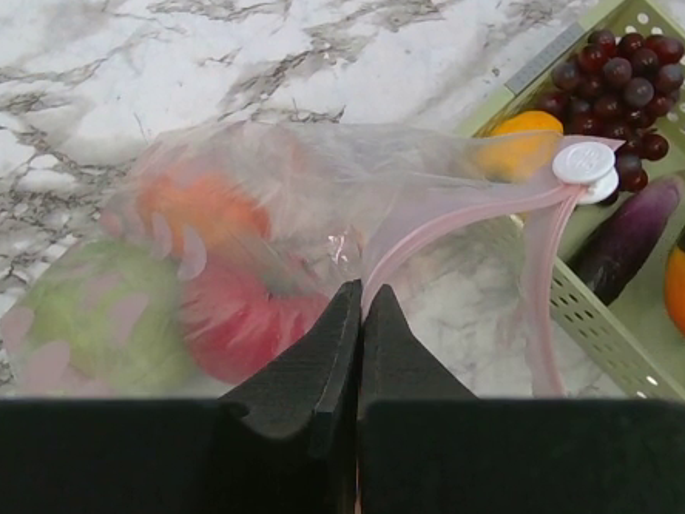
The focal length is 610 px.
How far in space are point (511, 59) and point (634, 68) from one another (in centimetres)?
10.8

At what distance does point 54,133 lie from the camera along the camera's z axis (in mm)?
430

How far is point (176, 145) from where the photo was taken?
41.8 centimetres

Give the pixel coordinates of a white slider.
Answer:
[583,164]

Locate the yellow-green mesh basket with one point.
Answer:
[596,323]

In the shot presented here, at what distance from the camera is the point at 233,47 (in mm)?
459

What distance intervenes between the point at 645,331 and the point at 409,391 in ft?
1.410

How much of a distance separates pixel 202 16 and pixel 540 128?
0.879ft

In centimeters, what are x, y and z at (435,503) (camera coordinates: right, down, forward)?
(0.5, 1.2, 3.0)

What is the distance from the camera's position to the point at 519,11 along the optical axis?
49.7 cm

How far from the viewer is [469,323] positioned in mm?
437

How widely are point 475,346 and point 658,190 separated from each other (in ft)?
0.603

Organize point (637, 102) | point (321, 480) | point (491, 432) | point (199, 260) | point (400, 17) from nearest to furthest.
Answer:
point (491, 432) → point (321, 480) → point (199, 260) → point (637, 102) → point (400, 17)

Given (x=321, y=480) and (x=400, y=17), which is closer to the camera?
(x=321, y=480)

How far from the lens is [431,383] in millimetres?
85

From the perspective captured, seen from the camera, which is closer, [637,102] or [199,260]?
[199,260]

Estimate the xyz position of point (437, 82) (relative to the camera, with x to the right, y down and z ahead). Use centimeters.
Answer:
(7.6, -14.0, 47.3)

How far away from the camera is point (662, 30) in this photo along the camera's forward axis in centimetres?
42.1

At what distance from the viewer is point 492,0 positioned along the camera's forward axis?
1.628ft
